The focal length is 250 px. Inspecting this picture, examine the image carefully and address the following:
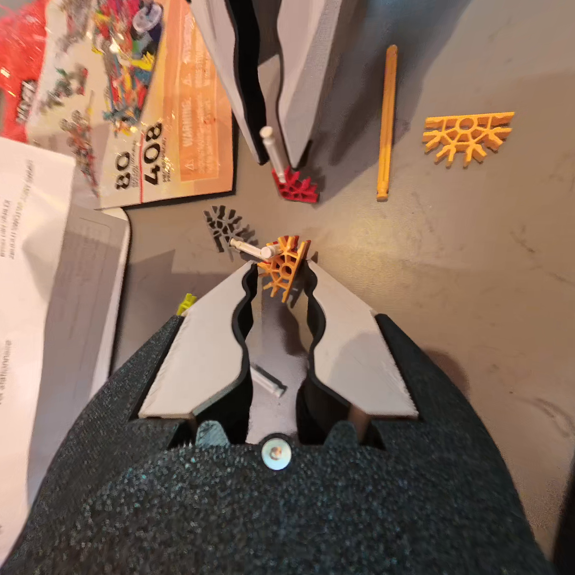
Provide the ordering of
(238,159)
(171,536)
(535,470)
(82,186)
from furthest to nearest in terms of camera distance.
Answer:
(82,186) → (238,159) → (535,470) → (171,536)

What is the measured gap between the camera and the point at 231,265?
18.0cm

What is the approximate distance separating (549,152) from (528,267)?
2.18 inches

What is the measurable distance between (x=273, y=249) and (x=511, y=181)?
0.123m

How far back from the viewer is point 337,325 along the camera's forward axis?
0.294ft

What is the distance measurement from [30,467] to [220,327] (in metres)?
0.146

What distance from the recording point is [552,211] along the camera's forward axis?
0.404ft

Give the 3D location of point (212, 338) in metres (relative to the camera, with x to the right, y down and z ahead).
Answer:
(-0.025, 0.017, 0.083)

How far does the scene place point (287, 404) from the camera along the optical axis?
0.522ft

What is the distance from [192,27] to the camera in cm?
18.3

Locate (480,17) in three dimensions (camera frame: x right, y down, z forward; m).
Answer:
(0.102, -0.142, 0.139)

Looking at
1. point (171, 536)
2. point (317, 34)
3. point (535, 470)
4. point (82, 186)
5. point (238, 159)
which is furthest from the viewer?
point (82, 186)

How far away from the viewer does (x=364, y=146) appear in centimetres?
15.5

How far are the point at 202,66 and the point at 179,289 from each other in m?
0.160

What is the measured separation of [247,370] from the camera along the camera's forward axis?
0.073 metres

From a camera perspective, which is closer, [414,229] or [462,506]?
[462,506]

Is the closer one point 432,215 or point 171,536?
point 171,536

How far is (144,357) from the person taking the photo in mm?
76

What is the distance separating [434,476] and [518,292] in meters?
0.115

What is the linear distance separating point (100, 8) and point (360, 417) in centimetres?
38.7

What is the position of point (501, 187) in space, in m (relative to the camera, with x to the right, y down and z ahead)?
(0.106, -0.050, 0.131)

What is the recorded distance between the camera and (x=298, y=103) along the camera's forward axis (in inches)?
4.21

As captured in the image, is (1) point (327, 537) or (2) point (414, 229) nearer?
(1) point (327, 537)
